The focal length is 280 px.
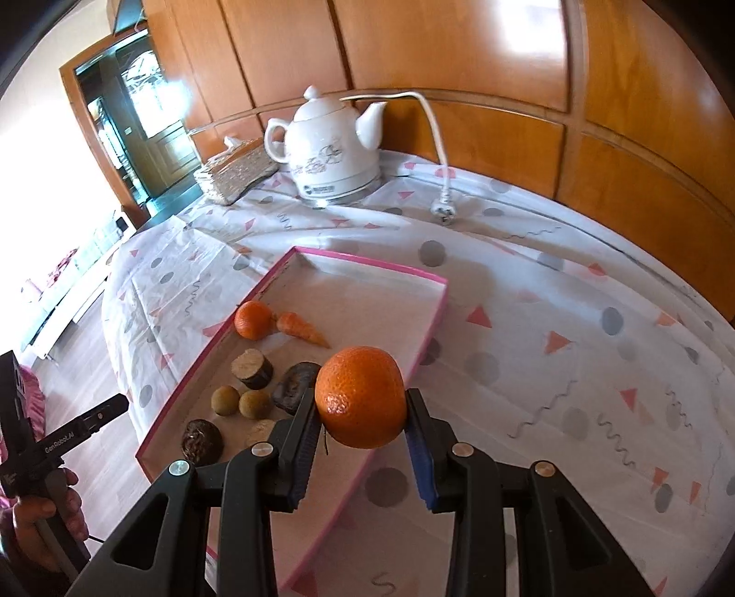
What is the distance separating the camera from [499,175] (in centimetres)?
35.4

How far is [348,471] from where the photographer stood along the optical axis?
0.619 feet

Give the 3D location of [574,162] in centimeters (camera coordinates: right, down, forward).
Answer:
(28.3, -21.0, 25.0)

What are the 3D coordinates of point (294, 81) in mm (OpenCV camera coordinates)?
(-148, -530, 448)

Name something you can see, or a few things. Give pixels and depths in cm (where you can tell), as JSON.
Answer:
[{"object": "pink-edged tray", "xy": [428, 327]}, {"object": "counter", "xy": [574, 322], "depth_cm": 23.2}, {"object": "white electric kettle", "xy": [331, 152], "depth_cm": 35.9}, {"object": "small carrot", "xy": [303, 329], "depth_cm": 26.1}]

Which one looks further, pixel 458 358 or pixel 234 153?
pixel 234 153

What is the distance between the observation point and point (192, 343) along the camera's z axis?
30.3 cm

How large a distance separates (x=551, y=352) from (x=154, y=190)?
450.0 centimetres

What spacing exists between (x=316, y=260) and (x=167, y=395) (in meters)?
0.238

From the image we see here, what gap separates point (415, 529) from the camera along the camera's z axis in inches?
6.19

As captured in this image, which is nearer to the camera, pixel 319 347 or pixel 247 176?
pixel 319 347

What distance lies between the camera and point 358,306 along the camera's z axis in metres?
0.283

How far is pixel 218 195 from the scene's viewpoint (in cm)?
52.9

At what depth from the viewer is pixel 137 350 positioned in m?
0.318

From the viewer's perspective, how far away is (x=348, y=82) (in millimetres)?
388

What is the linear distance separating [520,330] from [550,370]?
0.162ft

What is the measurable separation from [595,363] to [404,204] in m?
0.328

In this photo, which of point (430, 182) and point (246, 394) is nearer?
point (246, 394)
